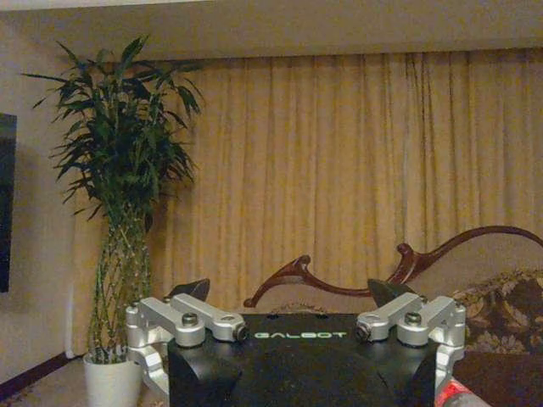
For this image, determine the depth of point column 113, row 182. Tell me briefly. 1.79 meters.
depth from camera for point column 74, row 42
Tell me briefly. It's roughly 2.22 meters from the lens.
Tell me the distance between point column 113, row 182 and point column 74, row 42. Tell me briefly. Roughly 1.16 meters in a straight line.
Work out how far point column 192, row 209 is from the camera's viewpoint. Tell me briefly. Looks like 2.52 meters.
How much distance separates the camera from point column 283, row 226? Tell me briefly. I'd estimate 2.45 meters.
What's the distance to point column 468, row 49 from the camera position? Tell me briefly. It's 2.31 meters away.
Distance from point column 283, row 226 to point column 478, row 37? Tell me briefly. Best guess: 1.79 meters.
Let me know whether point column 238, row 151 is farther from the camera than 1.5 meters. Yes
